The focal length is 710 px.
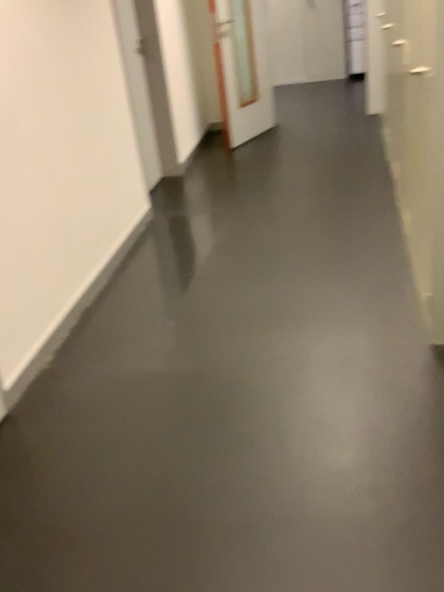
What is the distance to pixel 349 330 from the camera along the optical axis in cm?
298

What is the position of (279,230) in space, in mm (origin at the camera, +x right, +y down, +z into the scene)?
(348, -389, 4279)

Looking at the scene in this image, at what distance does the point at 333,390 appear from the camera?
101 inches

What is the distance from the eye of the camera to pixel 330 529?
1911 millimetres

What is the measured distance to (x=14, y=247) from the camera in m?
3.02

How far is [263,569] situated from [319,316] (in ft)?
4.92

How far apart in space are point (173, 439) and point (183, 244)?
1.98m

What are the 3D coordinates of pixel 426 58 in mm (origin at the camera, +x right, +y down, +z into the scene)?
(647, -752, 2282)

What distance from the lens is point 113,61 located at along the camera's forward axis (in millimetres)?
4563

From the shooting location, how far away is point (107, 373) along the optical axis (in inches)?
114

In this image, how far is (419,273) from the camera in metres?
2.85

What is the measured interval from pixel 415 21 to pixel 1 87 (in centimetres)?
165

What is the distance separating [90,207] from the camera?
399 cm

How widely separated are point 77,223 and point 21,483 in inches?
69.8

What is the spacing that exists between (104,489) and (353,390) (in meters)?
0.95

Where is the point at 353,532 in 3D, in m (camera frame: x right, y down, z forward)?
(0.35, 0.64, 1.89)

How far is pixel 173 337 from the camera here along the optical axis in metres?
3.13

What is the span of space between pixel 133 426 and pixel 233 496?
56 cm
